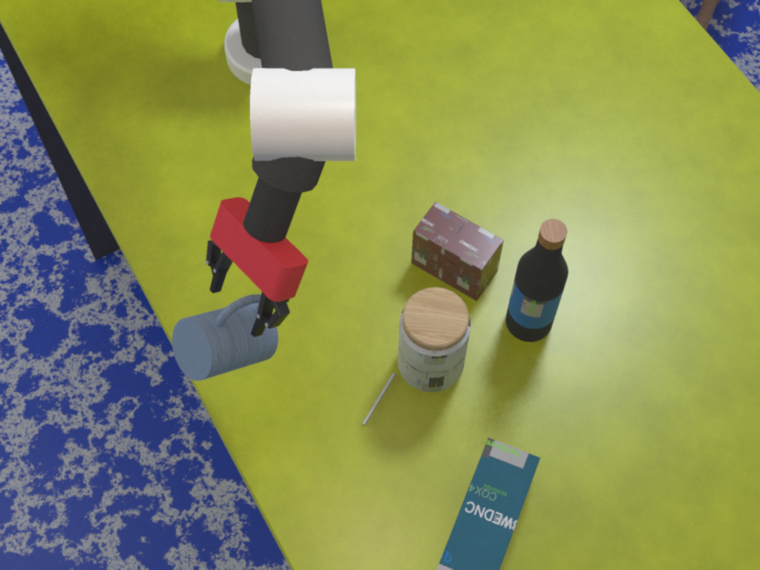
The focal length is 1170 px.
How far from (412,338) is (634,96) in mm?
559

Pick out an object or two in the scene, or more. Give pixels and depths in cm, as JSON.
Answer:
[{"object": "box", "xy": [456, 251], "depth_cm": 143.5}, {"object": "bottle", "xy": [538, 285], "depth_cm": 134.4}]

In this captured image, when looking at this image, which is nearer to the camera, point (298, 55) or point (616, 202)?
point (298, 55)

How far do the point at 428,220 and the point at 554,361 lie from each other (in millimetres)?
237

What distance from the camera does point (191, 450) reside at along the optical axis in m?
2.388

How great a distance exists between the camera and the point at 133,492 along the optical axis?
2.348m

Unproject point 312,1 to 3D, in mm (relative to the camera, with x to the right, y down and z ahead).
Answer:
(-68, -284, 1170)

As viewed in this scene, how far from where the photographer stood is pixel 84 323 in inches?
99.19

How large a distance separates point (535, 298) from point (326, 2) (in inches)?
24.38

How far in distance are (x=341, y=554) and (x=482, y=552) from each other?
0.560 feet

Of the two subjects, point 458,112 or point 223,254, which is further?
point 458,112

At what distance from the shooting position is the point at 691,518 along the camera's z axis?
1.370m

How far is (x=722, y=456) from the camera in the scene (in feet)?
4.609

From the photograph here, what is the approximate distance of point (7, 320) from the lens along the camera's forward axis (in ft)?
8.272

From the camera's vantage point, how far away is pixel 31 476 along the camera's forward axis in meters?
2.362

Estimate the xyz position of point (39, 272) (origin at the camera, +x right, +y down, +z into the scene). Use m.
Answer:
(-0.752, -0.029, 2.576)

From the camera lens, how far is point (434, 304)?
1.345 m

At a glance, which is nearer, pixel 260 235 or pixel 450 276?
pixel 260 235
